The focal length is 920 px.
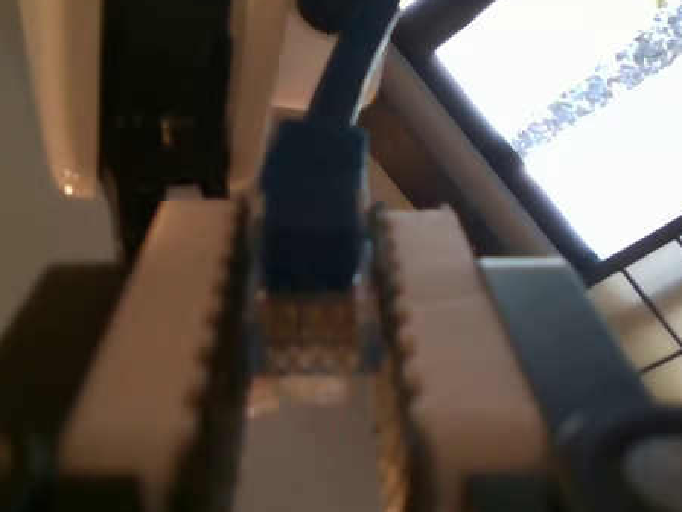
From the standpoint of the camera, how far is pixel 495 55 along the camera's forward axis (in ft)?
8.04

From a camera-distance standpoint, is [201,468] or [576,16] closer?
[201,468]

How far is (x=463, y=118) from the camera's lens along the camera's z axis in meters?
2.41

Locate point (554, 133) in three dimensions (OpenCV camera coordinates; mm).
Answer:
(578, -332, 2514)

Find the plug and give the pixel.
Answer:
(314,208)

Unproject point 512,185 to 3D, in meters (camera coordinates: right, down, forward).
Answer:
(0.449, -0.186, 2.435)

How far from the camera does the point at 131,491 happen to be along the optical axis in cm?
7.3

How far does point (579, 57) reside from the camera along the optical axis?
8.171 ft

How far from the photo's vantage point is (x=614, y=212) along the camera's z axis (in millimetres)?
2431

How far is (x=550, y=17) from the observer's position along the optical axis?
8.063ft

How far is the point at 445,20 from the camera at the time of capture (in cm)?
243.1

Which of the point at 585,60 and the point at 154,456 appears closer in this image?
the point at 154,456

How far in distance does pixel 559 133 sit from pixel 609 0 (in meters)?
0.37

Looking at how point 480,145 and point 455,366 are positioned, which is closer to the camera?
point 455,366

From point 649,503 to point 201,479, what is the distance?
1.38 inches

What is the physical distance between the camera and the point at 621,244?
7.941ft
